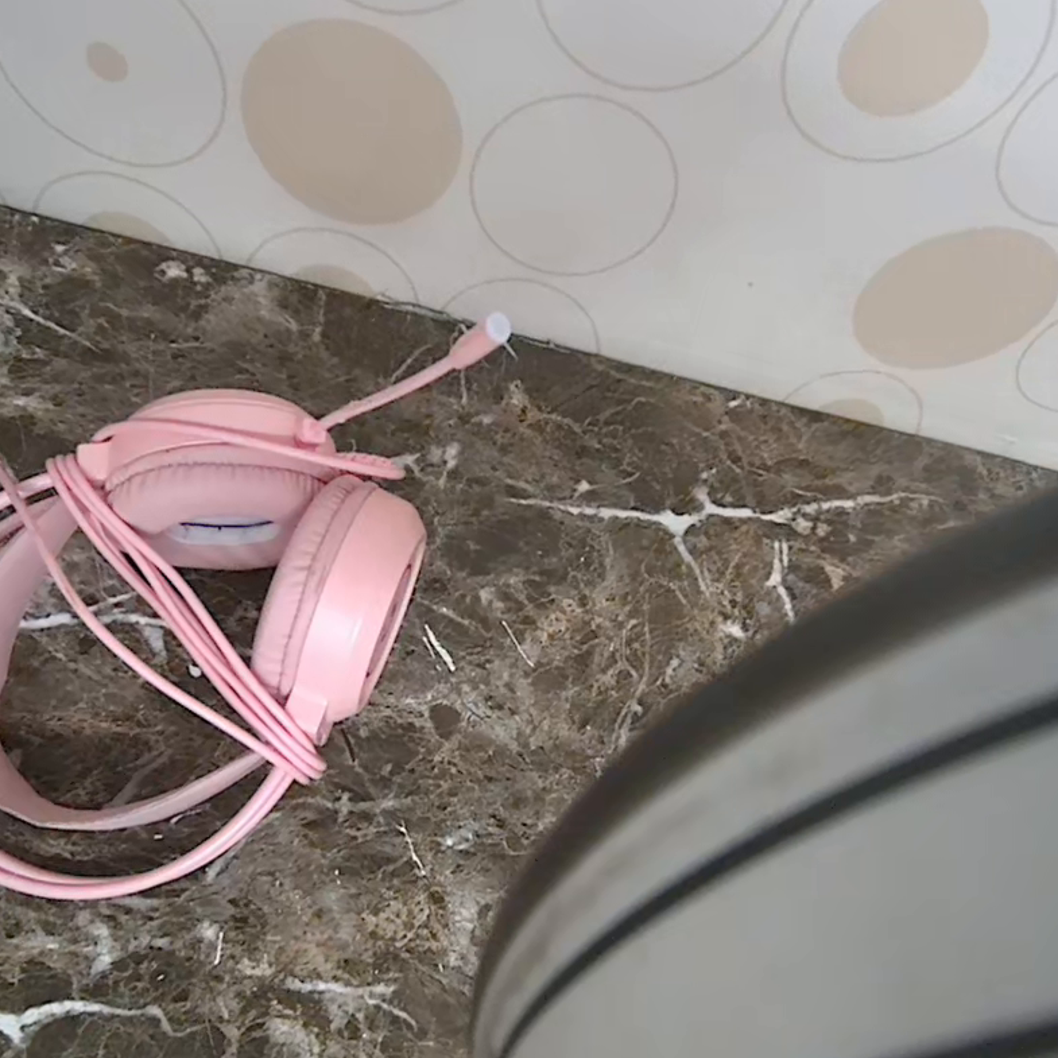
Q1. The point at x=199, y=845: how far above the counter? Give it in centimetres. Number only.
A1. 0.0

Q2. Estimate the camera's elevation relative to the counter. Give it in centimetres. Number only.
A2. 43.6

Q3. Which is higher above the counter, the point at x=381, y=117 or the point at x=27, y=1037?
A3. point at x=381, y=117

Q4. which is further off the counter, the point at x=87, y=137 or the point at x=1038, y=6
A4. point at x=1038, y=6

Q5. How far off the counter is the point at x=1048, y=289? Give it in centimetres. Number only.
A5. 12.0

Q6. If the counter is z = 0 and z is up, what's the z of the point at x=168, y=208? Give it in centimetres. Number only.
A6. 1.9

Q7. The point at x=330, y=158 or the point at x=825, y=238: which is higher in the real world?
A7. point at x=825, y=238

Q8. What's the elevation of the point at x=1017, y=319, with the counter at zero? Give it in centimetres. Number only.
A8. 9.7

